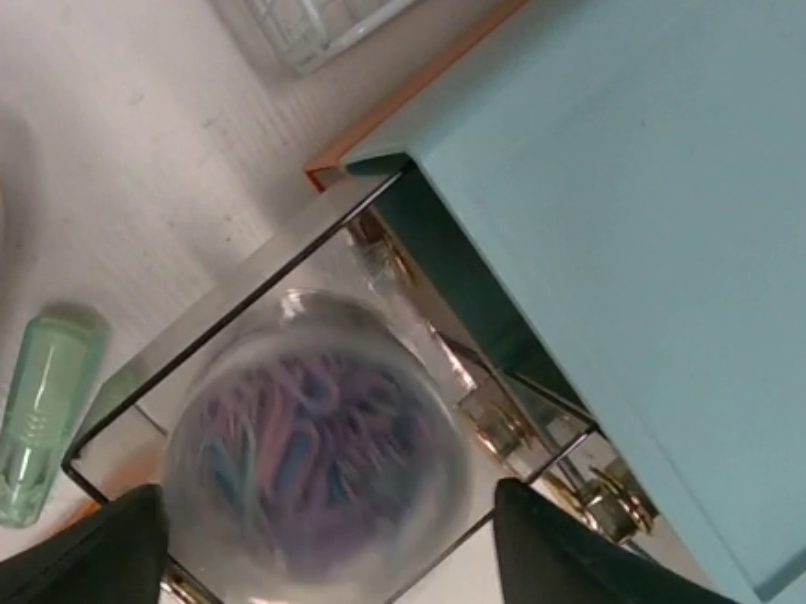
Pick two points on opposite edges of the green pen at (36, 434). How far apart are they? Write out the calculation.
True size ≈ 8.7 cm
Edge pixels: (11, 526), (72, 310)
Size in pixels = sqrt((72 - 11)^2 + (526 - 310)^2) = 224 px
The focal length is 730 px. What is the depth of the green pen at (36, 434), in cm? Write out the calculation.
Distance = focal length * true size / size in pixels = 730 * 8.7 / 224 = 28.4 cm
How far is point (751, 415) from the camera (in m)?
0.175
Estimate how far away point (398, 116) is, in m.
0.193
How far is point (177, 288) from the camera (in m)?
0.279
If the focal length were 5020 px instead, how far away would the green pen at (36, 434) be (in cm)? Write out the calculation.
Distance = focal length * true size / size in pixels = 5020 * 8.7 / 224 = 195.0 cm
